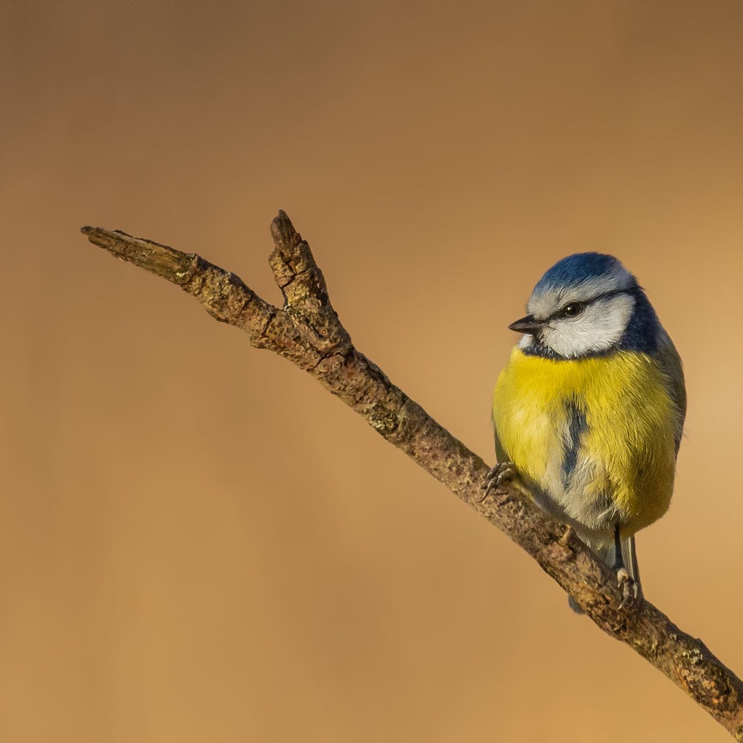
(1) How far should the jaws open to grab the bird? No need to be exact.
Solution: 49 mm
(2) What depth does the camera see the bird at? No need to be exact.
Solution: 305 mm
